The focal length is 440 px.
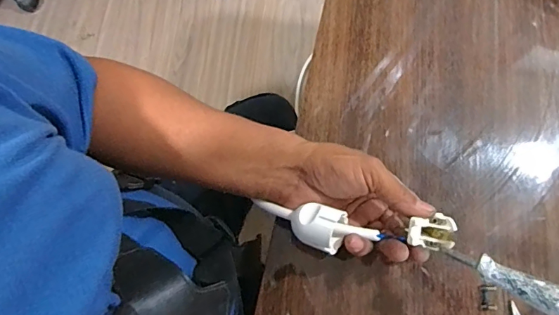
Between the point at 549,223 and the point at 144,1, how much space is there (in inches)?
52.44

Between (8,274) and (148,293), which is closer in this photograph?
(8,274)

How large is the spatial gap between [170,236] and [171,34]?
109.2 cm

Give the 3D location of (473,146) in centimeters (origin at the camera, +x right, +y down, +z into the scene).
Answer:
(20.2, -1.2, 44.5)

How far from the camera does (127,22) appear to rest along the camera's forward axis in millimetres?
1377

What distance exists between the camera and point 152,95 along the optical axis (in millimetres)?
391

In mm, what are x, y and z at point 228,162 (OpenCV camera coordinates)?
(-45, 4, 388)

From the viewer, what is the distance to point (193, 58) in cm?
132.7

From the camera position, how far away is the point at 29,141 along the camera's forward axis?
255 mm

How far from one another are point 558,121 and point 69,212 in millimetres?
463

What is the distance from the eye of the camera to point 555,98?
45.6 cm

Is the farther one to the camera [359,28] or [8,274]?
[359,28]

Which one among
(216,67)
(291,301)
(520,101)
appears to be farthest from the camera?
(216,67)

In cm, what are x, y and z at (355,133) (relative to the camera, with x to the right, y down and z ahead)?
(8.0, -2.5, 45.2)

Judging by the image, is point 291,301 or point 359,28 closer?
point 291,301

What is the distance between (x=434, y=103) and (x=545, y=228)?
0.532 ft

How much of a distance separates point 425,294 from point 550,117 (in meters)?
0.232

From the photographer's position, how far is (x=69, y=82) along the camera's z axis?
366 millimetres

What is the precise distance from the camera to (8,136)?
245mm

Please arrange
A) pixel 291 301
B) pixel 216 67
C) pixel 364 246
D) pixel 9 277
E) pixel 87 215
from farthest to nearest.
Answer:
pixel 216 67
pixel 291 301
pixel 364 246
pixel 87 215
pixel 9 277

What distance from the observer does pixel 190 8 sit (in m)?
1.383

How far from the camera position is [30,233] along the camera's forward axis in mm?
226

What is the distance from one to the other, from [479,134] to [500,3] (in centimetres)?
16.8
